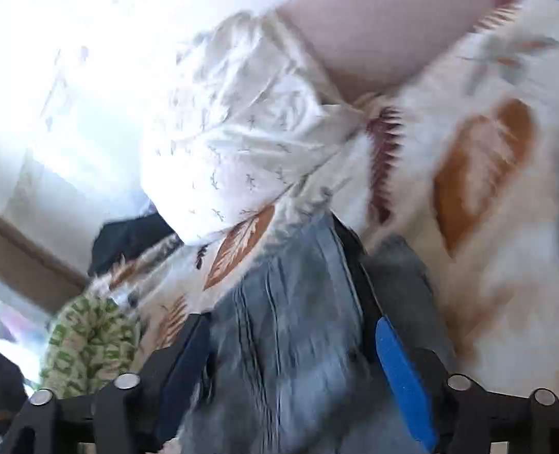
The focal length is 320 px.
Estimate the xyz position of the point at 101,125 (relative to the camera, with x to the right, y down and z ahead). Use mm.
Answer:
(-534, -304, 807)

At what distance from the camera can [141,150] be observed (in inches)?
22.77

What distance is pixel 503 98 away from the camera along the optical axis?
25.8cm

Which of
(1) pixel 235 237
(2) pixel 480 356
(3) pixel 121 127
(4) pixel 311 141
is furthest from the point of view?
(3) pixel 121 127

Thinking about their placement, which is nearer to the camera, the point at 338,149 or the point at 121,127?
the point at 338,149

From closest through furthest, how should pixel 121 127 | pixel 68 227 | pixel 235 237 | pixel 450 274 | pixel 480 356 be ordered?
pixel 480 356, pixel 450 274, pixel 235 237, pixel 121 127, pixel 68 227

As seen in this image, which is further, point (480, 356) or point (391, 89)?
point (391, 89)

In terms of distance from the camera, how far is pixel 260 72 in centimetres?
44.8

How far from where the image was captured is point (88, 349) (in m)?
0.49

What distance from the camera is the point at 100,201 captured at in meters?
0.99

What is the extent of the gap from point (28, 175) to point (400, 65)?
122.1cm

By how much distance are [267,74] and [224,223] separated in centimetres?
24.3

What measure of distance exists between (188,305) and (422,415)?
486mm

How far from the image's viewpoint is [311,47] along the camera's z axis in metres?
0.44

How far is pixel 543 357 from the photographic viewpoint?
127 millimetres

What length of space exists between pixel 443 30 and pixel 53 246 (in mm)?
1474

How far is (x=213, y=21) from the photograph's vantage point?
0.64 m

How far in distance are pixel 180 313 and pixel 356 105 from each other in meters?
0.45

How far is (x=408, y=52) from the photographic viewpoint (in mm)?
412

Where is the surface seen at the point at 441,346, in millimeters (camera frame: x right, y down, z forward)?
(97, 71, 162)

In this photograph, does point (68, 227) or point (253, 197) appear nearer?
point (253, 197)

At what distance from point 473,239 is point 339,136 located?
257 millimetres

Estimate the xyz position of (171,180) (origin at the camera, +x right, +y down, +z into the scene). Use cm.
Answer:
(-18.4, -8.0, 51.6)
